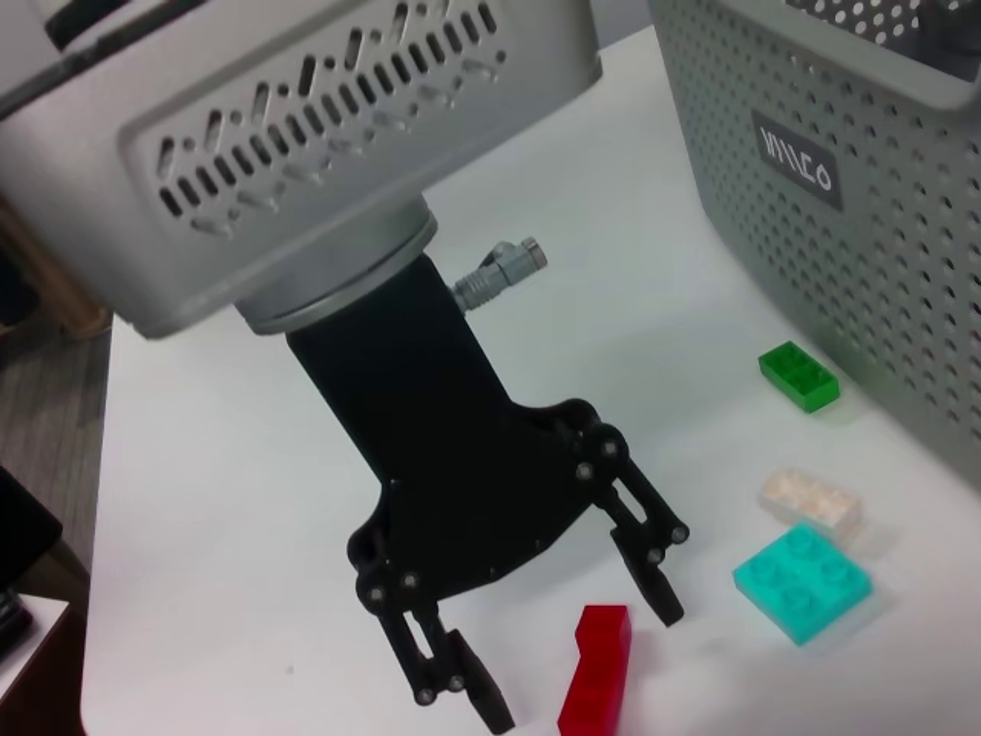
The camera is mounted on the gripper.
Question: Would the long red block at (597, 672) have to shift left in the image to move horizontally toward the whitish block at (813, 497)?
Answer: no

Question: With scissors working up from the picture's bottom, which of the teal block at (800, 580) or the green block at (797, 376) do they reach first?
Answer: the teal block

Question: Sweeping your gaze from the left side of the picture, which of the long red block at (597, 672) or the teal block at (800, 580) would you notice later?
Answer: the teal block

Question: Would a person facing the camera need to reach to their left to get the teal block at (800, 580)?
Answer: yes

